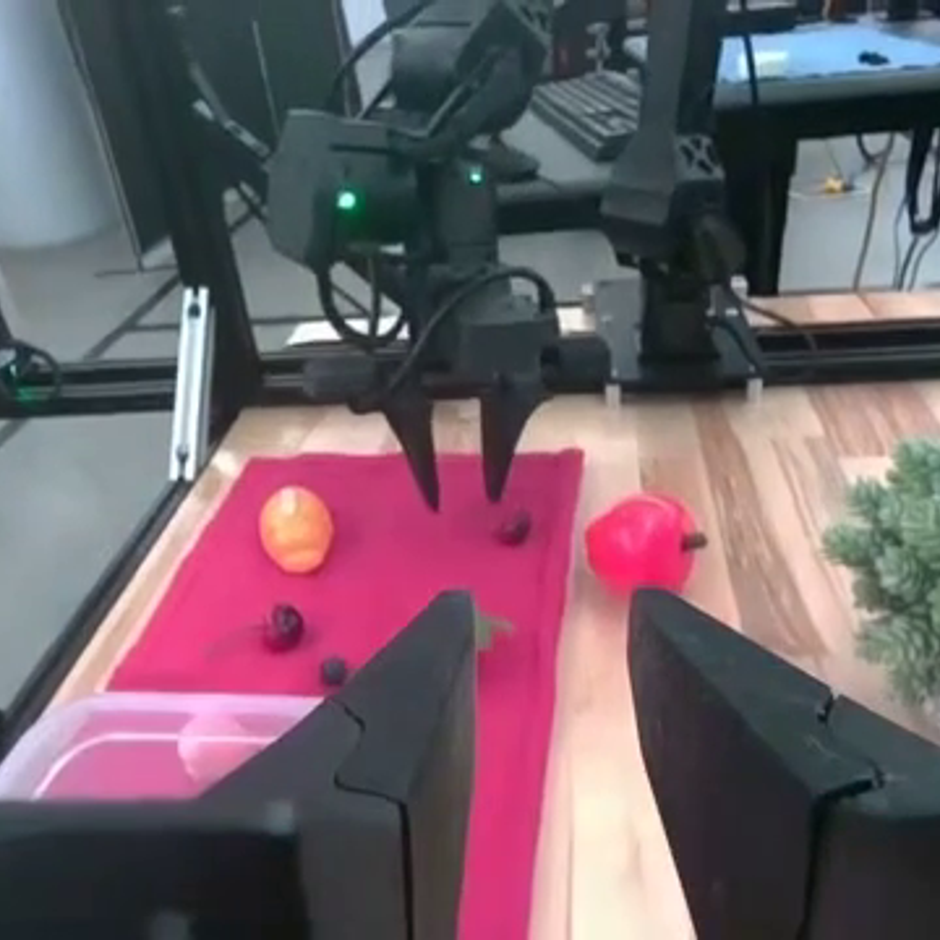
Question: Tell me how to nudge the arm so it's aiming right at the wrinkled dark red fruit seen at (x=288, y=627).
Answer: Left by 109 mm, then down by 181 mm

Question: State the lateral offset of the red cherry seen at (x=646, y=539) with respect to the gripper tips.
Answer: Right by 81 mm

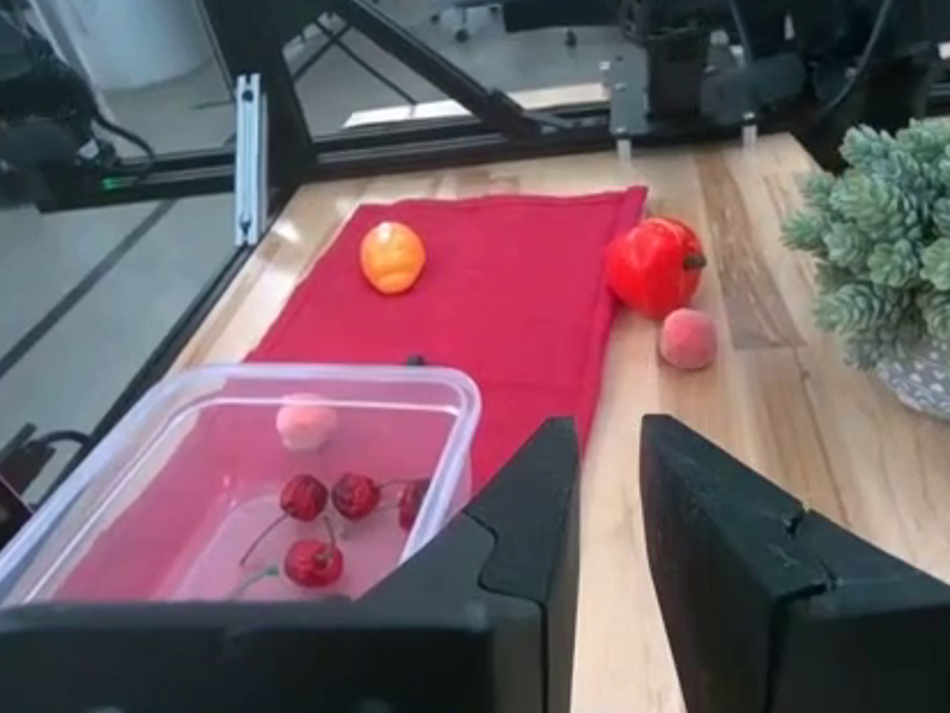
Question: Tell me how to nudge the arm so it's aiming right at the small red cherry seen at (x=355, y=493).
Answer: Left by 98 mm, then down by 150 mm

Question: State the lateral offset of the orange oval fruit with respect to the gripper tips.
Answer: Left by 110 mm

